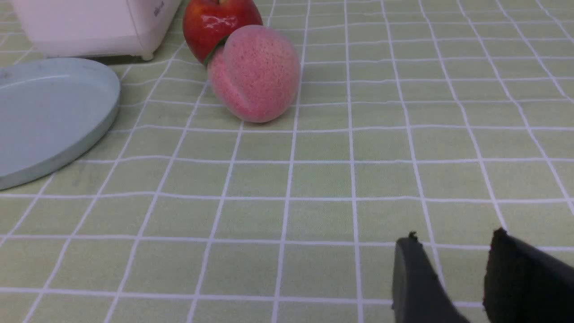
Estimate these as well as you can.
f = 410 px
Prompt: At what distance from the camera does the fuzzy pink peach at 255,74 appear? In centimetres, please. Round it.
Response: I'd estimate 32 cm.

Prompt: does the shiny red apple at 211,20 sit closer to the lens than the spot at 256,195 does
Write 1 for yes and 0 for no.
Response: 0

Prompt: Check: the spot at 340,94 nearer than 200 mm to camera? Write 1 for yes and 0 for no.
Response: 0

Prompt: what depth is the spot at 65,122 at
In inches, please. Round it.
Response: I'd say 15 in.

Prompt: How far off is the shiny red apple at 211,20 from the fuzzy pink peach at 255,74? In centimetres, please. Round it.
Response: Approximately 10 cm.

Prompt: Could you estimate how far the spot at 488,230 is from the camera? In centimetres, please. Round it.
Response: The camera is 27 cm from the spot at 488,230.

